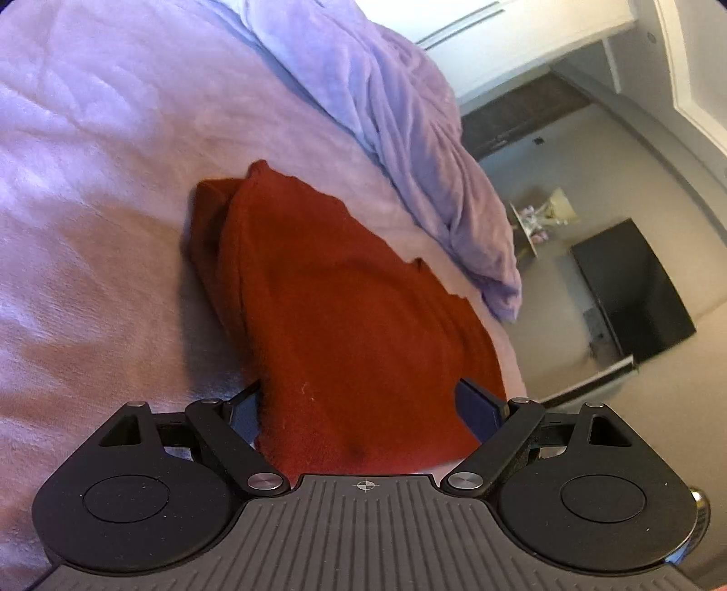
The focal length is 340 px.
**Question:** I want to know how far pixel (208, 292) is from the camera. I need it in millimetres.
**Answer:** 171 millimetres.

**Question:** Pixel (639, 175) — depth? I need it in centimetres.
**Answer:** 185.0 centimetres.

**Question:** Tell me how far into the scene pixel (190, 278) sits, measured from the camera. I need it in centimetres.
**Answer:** 17.0 centimetres.

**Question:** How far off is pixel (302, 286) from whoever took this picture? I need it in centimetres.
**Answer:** 22.2 centimetres.

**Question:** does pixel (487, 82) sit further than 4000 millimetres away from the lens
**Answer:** No.

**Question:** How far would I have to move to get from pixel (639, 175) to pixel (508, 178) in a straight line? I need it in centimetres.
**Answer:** 119.9 centimetres.

